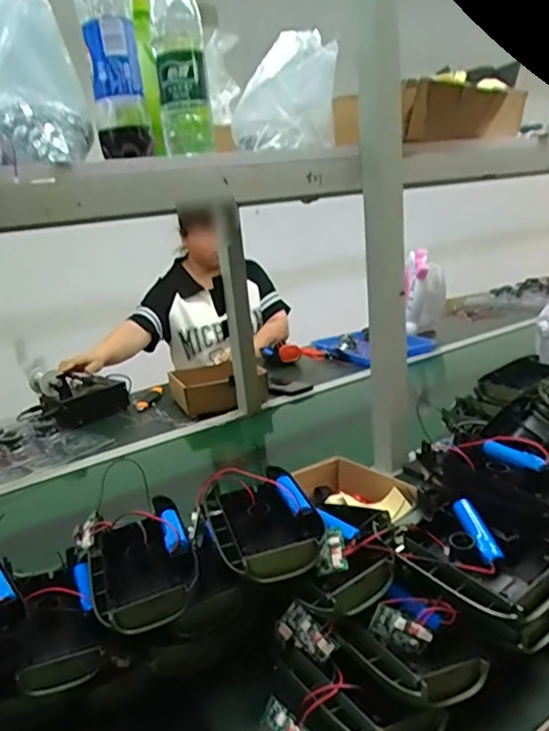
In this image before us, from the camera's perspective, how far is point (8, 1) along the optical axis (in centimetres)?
57.5

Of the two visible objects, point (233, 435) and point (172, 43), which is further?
point (233, 435)

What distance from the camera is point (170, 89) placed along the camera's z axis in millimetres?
690

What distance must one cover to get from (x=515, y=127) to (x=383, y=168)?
41.5 centimetres

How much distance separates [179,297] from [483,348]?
3.044ft

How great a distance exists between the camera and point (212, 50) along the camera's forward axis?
955 mm

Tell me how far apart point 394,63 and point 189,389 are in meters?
0.72

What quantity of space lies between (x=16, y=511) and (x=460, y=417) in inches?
31.44

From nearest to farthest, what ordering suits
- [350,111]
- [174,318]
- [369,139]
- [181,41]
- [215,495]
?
1. [215,495]
2. [181,41]
3. [369,139]
4. [350,111]
5. [174,318]

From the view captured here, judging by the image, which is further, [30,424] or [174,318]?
[174,318]

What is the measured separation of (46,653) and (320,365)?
1277 mm

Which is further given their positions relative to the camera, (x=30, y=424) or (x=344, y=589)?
(x=30, y=424)

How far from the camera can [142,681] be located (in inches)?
19.09

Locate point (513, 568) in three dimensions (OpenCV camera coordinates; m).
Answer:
(0.216, 0.185, 0.510)

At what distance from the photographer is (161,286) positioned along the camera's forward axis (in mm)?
1800

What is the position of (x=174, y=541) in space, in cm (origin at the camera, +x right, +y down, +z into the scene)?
(-9.2, 16.3, 50.2)

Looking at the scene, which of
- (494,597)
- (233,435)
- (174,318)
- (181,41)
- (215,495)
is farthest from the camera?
(174,318)

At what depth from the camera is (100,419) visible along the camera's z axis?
1.33m

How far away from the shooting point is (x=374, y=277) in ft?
2.80

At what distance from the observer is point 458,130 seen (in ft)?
2.98

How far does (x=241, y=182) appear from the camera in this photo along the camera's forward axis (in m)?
0.72

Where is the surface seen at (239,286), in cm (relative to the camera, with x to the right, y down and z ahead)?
(-7.6, -16.5, 120.0)

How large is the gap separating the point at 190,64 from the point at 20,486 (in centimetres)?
75.4
